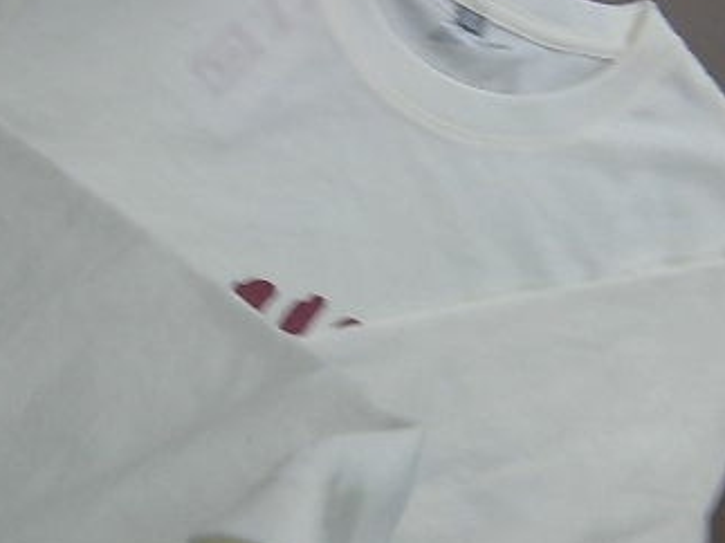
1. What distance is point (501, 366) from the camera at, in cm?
47.9 cm.
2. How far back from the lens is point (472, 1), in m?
0.493 m.
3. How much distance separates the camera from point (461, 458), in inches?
18.4 in.
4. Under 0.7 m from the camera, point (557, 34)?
Yes.
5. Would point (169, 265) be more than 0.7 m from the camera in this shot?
No.
